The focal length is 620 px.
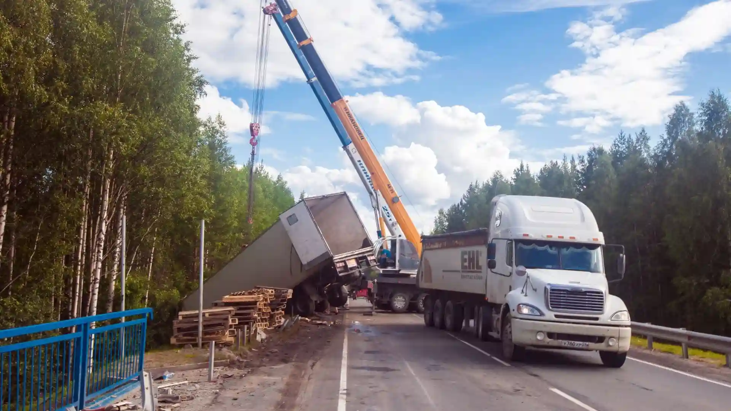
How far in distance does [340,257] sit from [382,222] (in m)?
4.36

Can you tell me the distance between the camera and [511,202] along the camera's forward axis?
15281mm

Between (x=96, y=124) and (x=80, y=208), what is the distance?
3.28 m

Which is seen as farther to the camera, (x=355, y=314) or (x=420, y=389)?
(x=355, y=314)

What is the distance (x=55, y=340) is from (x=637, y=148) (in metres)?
54.8

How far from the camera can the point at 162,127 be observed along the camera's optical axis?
18156mm

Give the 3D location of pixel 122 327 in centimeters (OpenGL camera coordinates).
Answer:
(-308, -154, -782)

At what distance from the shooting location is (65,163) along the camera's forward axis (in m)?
14.3

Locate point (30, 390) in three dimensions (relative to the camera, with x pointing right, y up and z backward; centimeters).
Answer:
(-317, -175, -585)

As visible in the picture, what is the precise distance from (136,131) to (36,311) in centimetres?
481

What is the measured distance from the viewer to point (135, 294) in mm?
24266

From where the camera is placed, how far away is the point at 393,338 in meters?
18.8

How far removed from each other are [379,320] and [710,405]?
1776cm

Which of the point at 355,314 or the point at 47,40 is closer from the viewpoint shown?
the point at 47,40

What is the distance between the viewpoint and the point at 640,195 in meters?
45.5

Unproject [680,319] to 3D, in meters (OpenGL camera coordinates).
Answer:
(19.65, -7.09, -38.47)

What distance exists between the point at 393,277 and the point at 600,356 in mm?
15777

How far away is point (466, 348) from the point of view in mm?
16562

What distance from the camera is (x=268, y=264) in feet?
79.5

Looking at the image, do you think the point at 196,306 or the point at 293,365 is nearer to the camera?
the point at 293,365

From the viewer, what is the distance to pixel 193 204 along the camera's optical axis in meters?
20.6

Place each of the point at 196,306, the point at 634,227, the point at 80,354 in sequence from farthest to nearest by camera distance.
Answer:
the point at 634,227, the point at 196,306, the point at 80,354

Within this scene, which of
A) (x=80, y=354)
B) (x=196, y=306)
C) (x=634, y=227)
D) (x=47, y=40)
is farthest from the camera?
(x=634, y=227)
